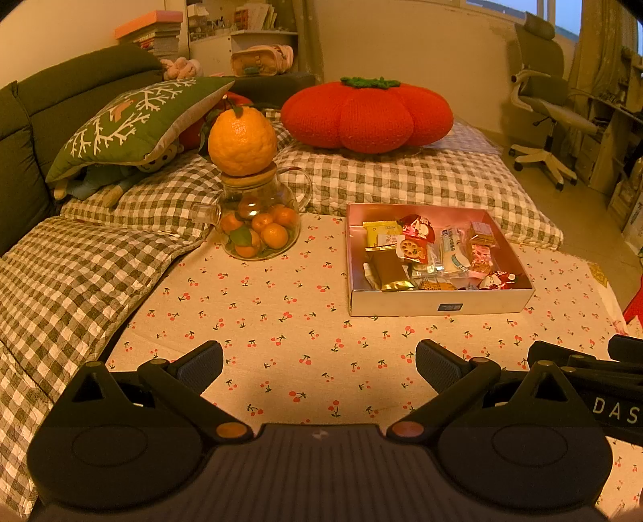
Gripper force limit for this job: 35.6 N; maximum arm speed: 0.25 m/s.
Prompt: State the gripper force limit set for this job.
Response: 35.6 N

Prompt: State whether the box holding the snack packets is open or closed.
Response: The box is open.

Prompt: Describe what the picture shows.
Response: A black gripper faces a table with a cherry-print cloth, a glass jug of small oranges topped by a large orange, and a box of wrapped snacks, with a checkered sofa, cushions and an office chair behind.

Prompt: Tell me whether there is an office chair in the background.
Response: Yes, there is an office chair in the background.

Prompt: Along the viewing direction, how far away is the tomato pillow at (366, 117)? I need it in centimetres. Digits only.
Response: 45.6

